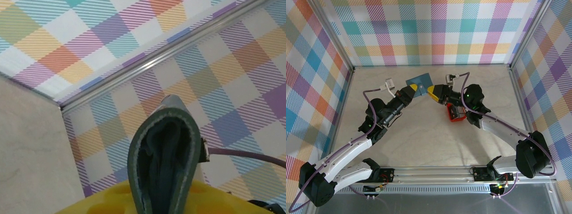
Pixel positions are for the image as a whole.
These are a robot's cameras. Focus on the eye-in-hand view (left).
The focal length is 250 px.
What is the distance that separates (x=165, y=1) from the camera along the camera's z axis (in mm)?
704

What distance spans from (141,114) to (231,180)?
35.1cm

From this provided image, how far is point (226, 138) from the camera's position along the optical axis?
2.483 ft

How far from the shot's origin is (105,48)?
78.5 cm

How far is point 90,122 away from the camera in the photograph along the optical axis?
926 millimetres

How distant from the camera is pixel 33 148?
65.2cm

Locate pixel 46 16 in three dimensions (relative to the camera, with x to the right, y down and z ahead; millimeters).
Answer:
(-227, -216, 603)

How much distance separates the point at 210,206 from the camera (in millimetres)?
70

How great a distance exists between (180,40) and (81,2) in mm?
386

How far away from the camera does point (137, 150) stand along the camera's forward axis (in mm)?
62

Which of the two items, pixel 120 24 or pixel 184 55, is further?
pixel 184 55

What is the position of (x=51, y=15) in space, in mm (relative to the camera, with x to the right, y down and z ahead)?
(-218, -219, 607)

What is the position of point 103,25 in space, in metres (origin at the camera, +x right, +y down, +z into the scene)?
(-0.109, -0.225, 0.698)

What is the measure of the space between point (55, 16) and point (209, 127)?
1.748 feet

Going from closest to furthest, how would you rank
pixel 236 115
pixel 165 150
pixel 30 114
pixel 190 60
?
1. pixel 165 150
2. pixel 30 114
3. pixel 236 115
4. pixel 190 60

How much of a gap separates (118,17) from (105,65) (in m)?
0.21

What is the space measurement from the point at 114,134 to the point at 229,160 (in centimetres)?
38.2

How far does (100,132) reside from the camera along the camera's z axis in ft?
2.96

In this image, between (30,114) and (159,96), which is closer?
(30,114)

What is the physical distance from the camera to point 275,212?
0.818 ft

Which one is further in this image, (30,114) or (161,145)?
(30,114)

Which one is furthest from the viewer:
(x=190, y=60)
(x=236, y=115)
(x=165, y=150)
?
(x=190, y=60)
